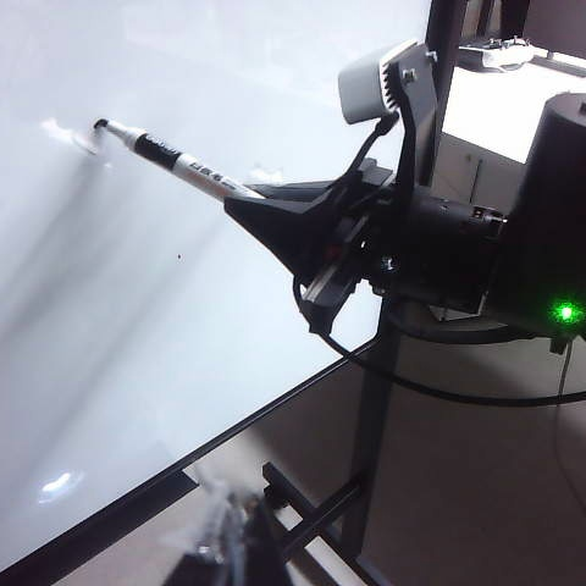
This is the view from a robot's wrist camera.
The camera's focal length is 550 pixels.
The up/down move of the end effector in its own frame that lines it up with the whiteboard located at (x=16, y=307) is 10.8 cm down.
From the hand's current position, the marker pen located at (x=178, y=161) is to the left.
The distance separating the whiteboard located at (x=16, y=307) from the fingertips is 32.9 cm.
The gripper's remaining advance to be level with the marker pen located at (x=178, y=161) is 26.4 cm.
